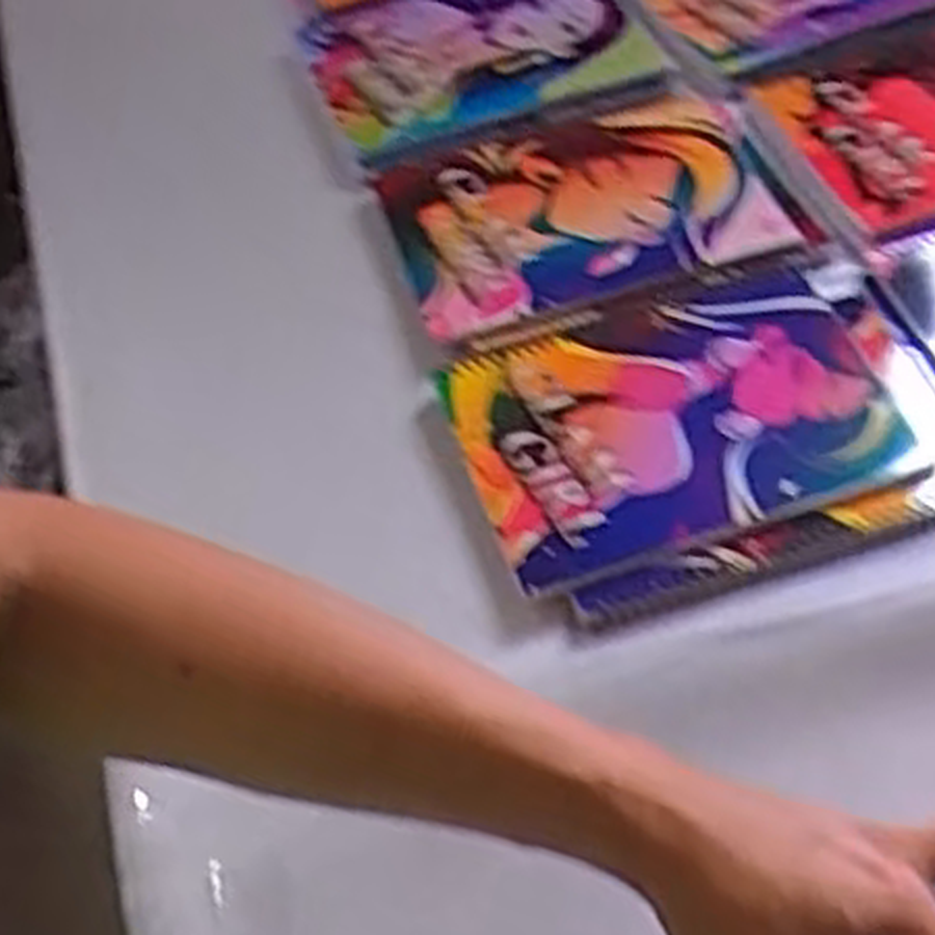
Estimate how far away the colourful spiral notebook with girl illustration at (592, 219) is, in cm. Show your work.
Edges: (403, 273), (761, 171)
True span ≈ 20.1 cm
Apparent span = √((761 − 403)² + (273 − 171)²) = 372 px
Focal length ≈ 1320 px
Distance from the camera = focal length × true span / apparent span = 1320 × 20.1 / 372 = 71.3 cm
